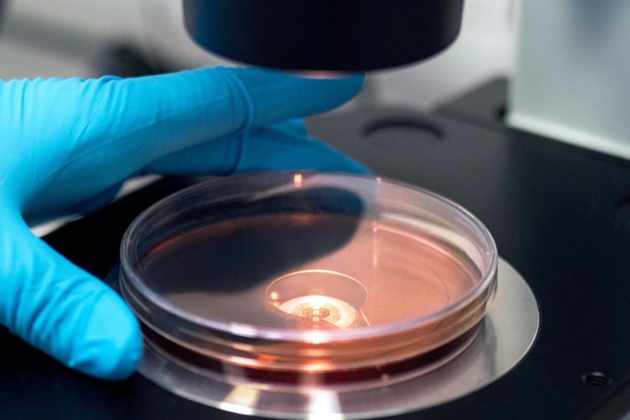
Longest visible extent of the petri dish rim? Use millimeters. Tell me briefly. 89 millimetres.
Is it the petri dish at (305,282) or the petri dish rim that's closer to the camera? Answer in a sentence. It's the petri dish rim.
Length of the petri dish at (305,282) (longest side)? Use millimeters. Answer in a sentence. My estimate is 98 millimetres.
